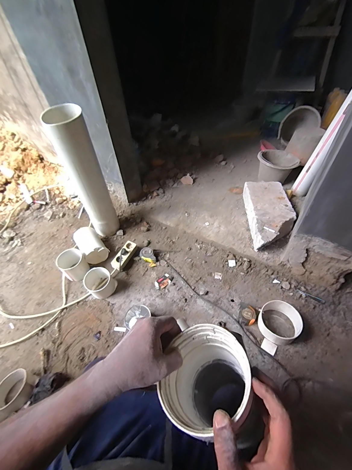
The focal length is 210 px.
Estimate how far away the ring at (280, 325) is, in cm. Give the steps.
Opposite edges: (257, 322), (303, 322)
Real size: about 17.6 cm
Apparent size = 303 - 257 = 46 px
Distance from the camera = focal length * real size / apparent size = 210 * 17.6 / 46 = 80.3 cm
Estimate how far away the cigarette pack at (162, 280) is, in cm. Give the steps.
Opposite edges: (155, 288), (171, 276)
Real size: about 9.3 cm
Apparent size = sqrt((171 - 155)^2 + (288 - 276)^2) = 20 px
Distance from the camera = focal length * real size / apparent size = 210 * 9.3 / 20 = 97.7 cm
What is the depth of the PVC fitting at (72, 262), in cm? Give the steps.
Opposite edges: (59, 254), (82, 279)
Real size: about 16.7 cm
Apparent size = sqrt((82 - 59)^2 + (279 - 254)^2) = 34 px
Distance from the camera = focal length * real size / apparent size = 210 * 16.7 / 34 = 103.1 cm
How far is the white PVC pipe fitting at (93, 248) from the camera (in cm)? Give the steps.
Opposite edges: (79, 228), (102, 262)
Real size: about 21.9 cm
Apparent size = sqrt((102 - 79)^2 + (262 - 228)^2) = 41 px
Distance from the camera = focal length * real size / apparent size = 210 * 21.9 / 41 = 112.2 cm
